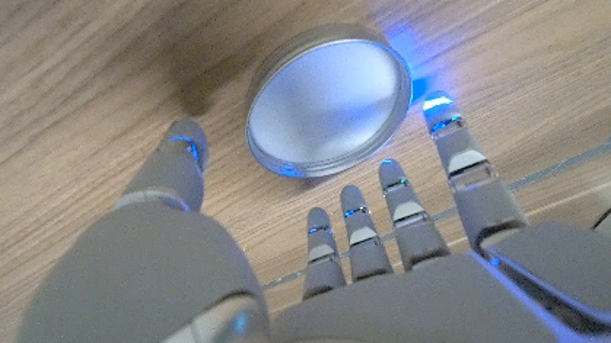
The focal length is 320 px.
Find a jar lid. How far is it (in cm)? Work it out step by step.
Position in the image: (330, 101)
Edge pixels: (251, 150), (397, 53)
Size in the image = √((397 - 251)² + (150 - 53)²) = 175 px
Real size ≈ 8.3 cm
Depth = focal length × real size / size in the image = 320 × 8.3 / 175 = 15.2 cm
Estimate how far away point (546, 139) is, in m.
0.25
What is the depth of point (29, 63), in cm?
12.3
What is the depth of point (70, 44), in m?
0.12
